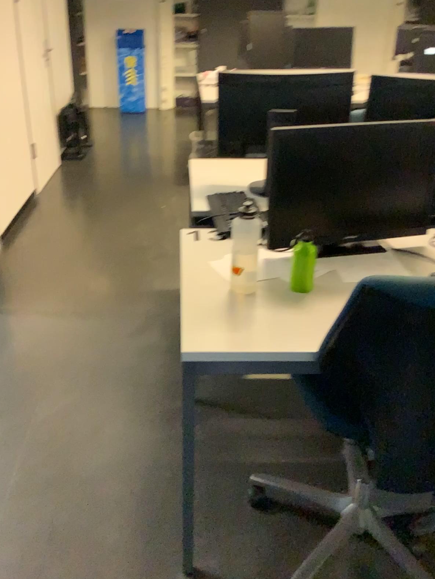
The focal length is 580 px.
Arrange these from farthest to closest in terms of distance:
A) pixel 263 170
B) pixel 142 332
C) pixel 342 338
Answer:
pixel 142 332 → pixel 263 170 → pixel 342 338

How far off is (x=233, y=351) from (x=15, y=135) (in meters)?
3.36

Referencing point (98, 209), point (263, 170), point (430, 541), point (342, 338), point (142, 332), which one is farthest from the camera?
point (98, 209)

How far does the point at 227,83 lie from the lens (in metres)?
2.34

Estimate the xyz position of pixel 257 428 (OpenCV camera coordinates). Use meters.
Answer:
(0.15, 0.52, 2.21)

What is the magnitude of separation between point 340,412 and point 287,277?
38 cm

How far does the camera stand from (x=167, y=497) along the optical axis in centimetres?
192

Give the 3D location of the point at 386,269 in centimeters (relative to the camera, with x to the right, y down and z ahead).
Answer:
(53, -6, 185)

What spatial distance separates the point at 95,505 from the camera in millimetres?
1879

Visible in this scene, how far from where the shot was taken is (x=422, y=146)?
183cm

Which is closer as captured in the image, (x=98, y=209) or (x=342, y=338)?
(x=342, y=338)

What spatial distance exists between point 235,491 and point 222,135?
1.38 m

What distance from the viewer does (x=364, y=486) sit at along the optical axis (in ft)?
4.79

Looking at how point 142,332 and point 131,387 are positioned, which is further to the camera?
point 142,332

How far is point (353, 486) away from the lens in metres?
1.53

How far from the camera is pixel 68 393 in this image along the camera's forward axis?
2395mm

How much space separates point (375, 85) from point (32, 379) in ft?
6.09

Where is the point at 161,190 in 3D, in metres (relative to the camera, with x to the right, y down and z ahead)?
(-0.47, -0.84, 4.89)

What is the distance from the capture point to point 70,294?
3173 millimetres

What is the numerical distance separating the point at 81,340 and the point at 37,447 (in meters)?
0.73

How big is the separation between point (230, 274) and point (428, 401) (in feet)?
2.17

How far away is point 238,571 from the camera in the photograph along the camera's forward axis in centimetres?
167

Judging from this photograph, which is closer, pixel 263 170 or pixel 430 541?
pixel 430 541
